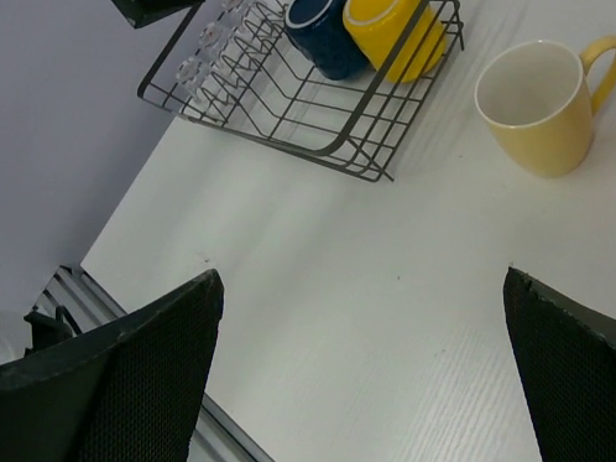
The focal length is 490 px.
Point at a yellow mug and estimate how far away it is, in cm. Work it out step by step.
Position in the image: (538, 108)
Edge pixels: (488, 66), (594, 113)
Apparent span = √((594 − 488)² + (113 − 66)²) = 116 px
Physical span ≈ 9.0 cm
Distance = focal length × physical span / apparent span = 490 × 9.0 / 116 = 38.0 cm
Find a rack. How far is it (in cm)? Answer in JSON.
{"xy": [349, 126], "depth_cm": 42.6}
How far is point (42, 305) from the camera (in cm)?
78.0
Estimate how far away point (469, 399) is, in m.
0.384
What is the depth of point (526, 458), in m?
0.348
